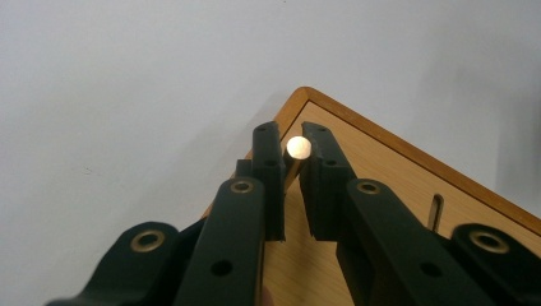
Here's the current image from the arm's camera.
**Please report the distance between the lens and the small wooden peg near (297, 148). Use metres. Just the number.**
0.09

**Less than 0.27 m between the lens and the point at (89, 14)? True or false?**
true

**From the small wooden peg near (297, 148), how far is the point at (186, 23)? Use metres. Just the number.**
0.14

**If I drew a straight line from the point at (337, 211) to the point at (326, 291), how long would it be? Use metres. Just the number.**
0.04

**What distance is the point at (58, 158) from the camera at? Use metres. Just the number.**
0.12

